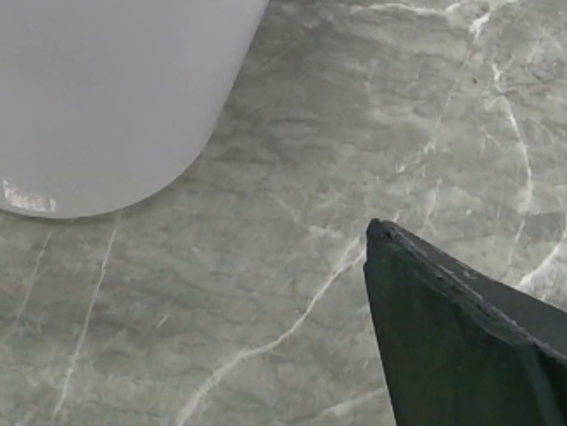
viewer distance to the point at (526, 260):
287 mm.
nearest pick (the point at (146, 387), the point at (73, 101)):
The point at (73, 101).
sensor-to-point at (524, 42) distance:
356 mm.
